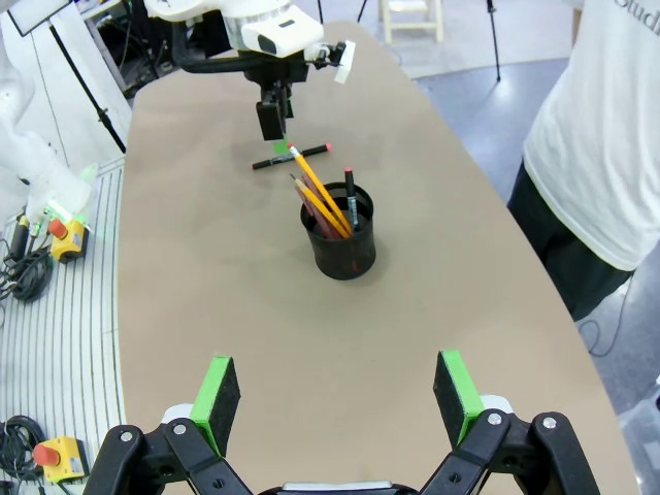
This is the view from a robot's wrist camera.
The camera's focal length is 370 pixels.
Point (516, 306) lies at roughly 43.2 centimeters from the camera.
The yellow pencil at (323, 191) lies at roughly 42.9 centimeters from the camera.
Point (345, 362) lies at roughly 43.0 centimeters from the camera.
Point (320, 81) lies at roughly 71.2 centimeters from the camera.
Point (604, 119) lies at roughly 39.5 centimeters from the camera.
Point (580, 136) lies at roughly 45.6 centimeters from the camera.
